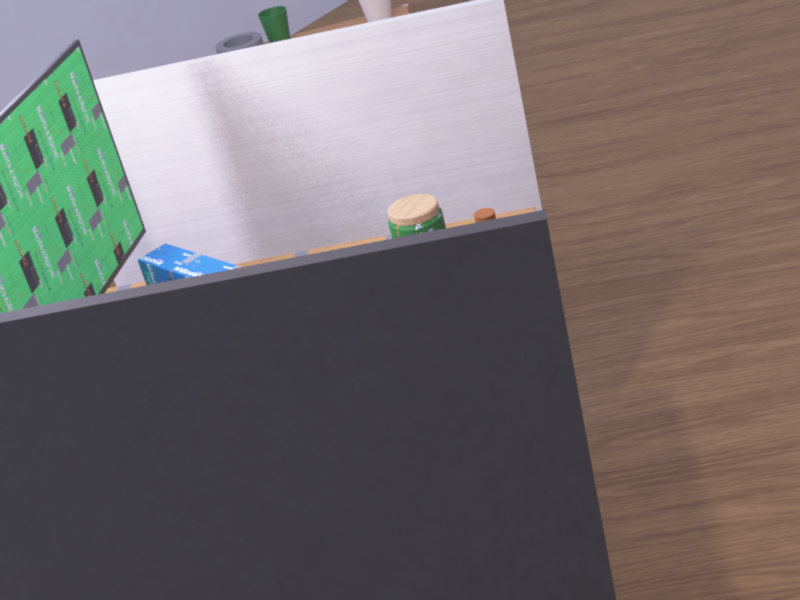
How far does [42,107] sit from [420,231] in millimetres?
579

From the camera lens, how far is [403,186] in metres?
2.46

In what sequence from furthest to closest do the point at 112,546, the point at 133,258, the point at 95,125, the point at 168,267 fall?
1. the point at 133,258
2. the point at 95,125
3. the point at 168,267
4. the point at 112,546

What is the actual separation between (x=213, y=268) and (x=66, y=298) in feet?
0.74

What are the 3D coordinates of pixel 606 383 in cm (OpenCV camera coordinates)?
(45.6, 18.4, 295.7)

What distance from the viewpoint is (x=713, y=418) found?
276.7 centimetres

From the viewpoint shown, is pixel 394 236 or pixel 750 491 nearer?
pixel 394 236

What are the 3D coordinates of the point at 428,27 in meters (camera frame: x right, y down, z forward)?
(0.049, -0.468, 2.304)

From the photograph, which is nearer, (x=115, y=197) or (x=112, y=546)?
(x=112, y=546)

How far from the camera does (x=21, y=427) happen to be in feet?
4.43

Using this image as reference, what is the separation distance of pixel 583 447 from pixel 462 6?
44.74 inches

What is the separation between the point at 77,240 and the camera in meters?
1.99

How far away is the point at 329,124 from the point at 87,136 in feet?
1.62

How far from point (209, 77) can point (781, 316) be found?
4.734 feet

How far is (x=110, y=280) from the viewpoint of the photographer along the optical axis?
6.831 feet

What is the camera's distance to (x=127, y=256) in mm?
2148

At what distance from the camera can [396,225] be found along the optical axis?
2029 millimetres

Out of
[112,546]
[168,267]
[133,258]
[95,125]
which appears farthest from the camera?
[133,258]

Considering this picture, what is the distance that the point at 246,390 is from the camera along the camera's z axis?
1.33 m

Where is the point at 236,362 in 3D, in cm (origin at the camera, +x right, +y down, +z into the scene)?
(-16.0, 6.1, 131.0)

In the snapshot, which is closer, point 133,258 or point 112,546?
point 112,546

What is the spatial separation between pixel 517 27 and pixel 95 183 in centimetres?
326.6

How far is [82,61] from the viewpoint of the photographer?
2.06 meters
